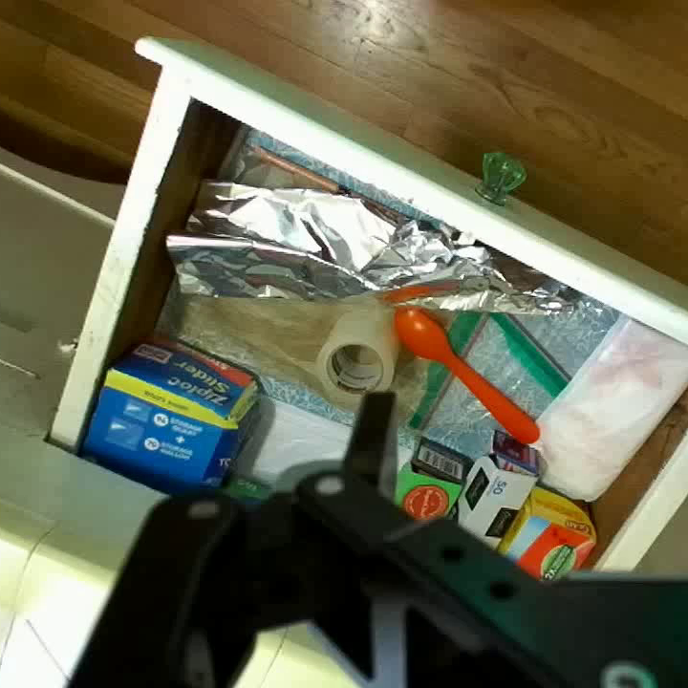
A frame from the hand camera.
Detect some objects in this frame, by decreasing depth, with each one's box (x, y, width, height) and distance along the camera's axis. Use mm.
- yellow red box: [498, 487, 98, 93]; 555 mm
- white black box: [458, 457, 79, 91]; 551 mm
- tape roll: [316, 309, 82, 96]; 551 mm
- orange spoon: [394, 307, 146, 137]; 547 mm
- blue Ziploc box: [84, 341, 176, 152]; 521 mm
- crumpled aluminum foil: [166, 182, 414, 132]; 500 mm

